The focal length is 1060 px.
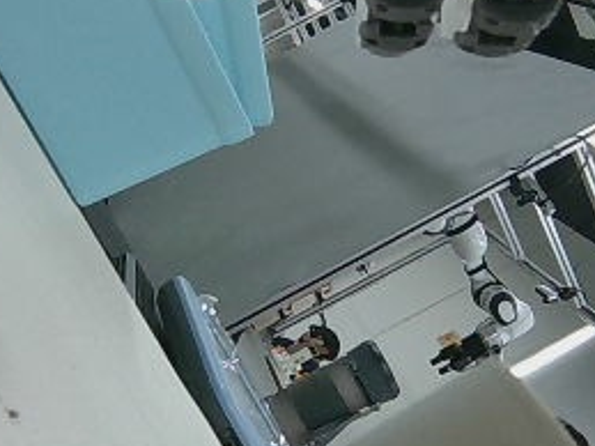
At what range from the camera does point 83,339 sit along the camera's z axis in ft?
1.364

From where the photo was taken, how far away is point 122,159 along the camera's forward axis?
1.874 ft

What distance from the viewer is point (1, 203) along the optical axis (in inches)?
15.47

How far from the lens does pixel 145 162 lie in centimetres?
57.4

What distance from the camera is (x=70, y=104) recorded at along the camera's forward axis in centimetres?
55.5

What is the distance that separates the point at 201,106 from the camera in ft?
1.861

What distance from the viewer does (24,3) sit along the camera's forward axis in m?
0.535

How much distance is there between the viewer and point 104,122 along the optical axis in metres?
0.562
